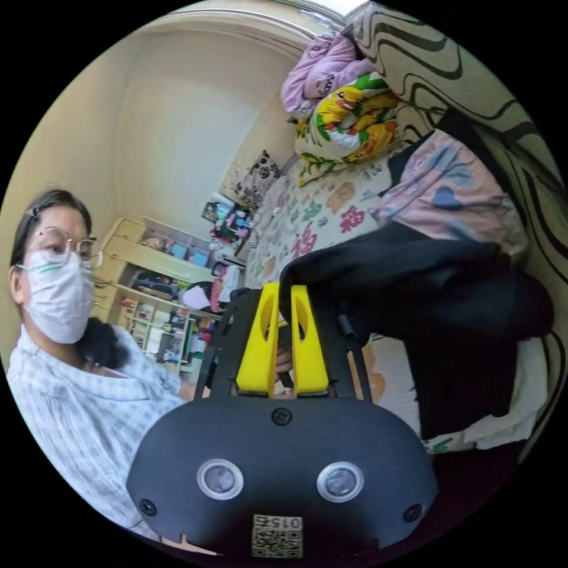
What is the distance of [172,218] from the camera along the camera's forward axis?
196.8 centimetres

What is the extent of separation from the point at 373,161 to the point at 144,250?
280.4 cm

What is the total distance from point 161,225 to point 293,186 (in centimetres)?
216.4

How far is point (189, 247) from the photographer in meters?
2.521

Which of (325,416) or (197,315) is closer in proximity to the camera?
(325,416)

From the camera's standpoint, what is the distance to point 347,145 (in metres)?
0.406

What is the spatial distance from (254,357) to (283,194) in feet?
4.354

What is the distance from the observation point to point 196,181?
1.548 m

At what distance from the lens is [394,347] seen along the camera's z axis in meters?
0.293

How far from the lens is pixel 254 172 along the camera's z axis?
50.19 inches

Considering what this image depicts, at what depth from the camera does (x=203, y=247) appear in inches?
98.89

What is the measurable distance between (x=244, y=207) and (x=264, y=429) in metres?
1.975

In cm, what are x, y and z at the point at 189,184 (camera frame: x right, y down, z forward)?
(-110.5, -121.4, 156.6)

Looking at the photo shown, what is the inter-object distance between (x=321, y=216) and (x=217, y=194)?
1543 millimetres

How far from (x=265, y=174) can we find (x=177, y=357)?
7.950ft

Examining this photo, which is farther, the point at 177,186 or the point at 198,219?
the point at 198,219

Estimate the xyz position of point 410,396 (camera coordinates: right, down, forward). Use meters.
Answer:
(0.249, 0.212, 0.223)

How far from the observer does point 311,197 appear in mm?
797

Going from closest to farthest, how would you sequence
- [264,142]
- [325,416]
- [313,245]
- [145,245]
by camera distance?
[325,416], [313,245], [264,142], [145,245]

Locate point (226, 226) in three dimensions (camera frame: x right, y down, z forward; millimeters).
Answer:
(-632, -685, 1761)

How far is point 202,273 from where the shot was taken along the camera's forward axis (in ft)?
7.748

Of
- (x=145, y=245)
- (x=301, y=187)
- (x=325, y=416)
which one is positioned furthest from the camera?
(x=145, y=245)

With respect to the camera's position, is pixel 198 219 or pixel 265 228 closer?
pixel 265 228
